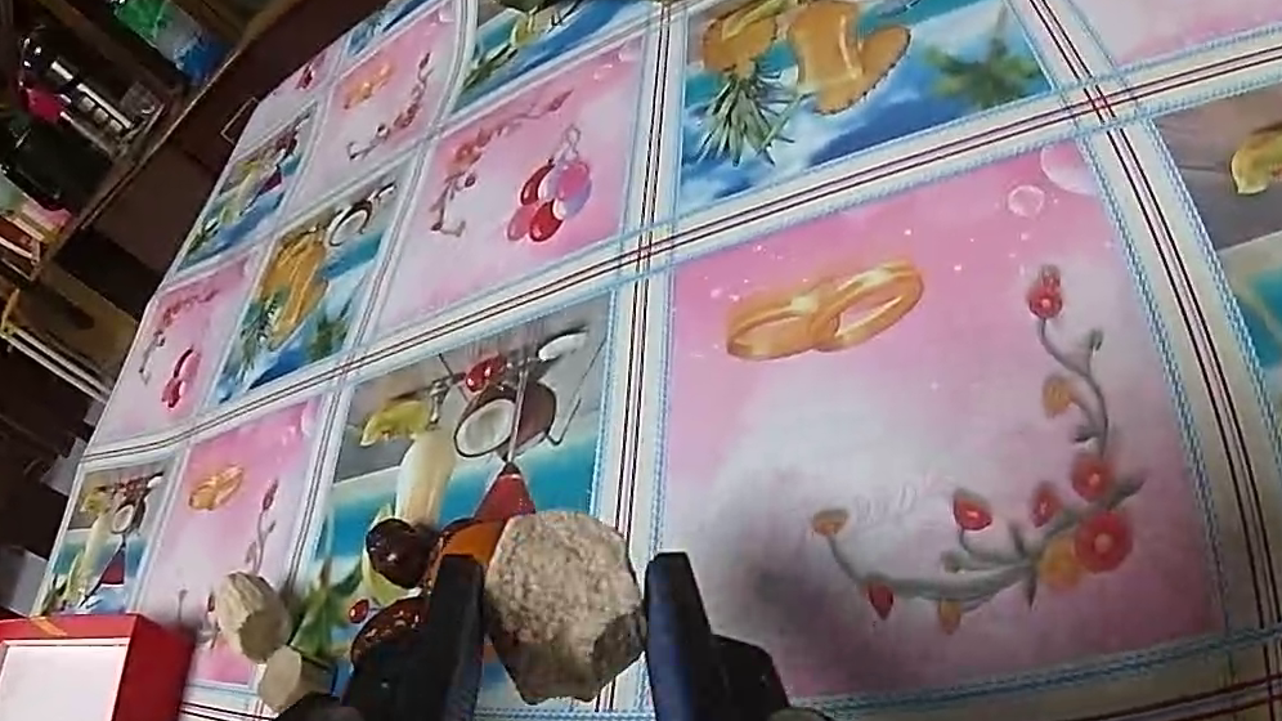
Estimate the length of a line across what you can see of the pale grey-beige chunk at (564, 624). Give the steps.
True size ≈ 3.0 cm
Endpoints: (555, 510), (571, 700)
Apparent size = √((571 − 555)² + (700 − 510)²) = 191 px
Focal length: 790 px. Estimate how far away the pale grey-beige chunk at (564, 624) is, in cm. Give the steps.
Distance = focal length × true size ÷ apparent size = 790 × 3.0 ÷ 191 = 12.4 cm
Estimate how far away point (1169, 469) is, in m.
0.118
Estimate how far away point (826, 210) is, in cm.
20.7
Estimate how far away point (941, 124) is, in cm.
19.6
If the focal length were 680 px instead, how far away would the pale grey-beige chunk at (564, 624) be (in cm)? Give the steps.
Distance = focal length × true size ÷ apparent size = 680 × 3.0 ÷ 191 = 10.7 cm
